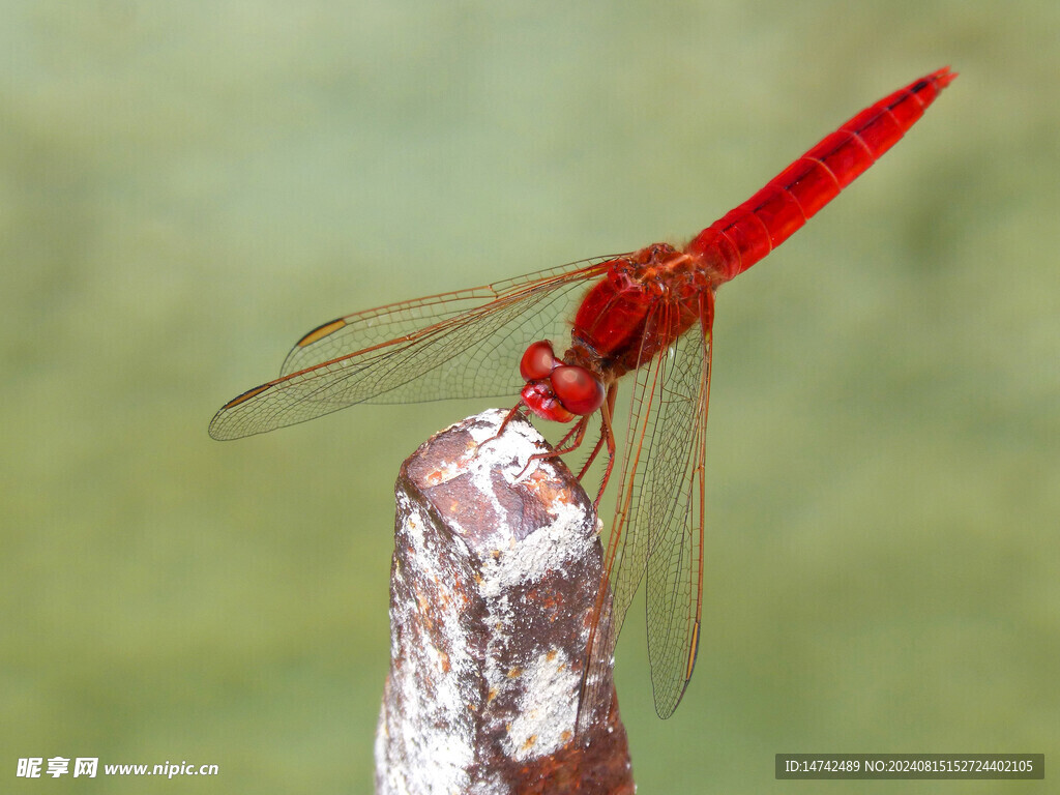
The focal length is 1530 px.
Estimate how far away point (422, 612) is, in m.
0.091
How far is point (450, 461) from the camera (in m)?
0.090
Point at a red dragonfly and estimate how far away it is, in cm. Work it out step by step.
Position in the image: (591, 370)
Opposite edges: (210, 434), (952, 79)
Apparent span = sqrt((952 - 210)^2 + (434 - 79)^2) = 823 px
Actual span: about 5.6 cm
Depth = focal length * actual span / apparent span = 1530 * 5.6 / 823 = 10.4 cm
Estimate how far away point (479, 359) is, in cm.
11.1
